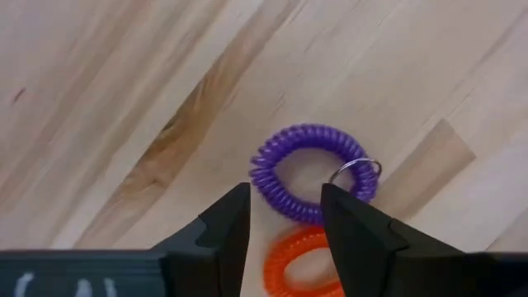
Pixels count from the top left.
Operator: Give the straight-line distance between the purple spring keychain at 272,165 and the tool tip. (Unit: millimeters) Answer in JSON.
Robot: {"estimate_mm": 15}
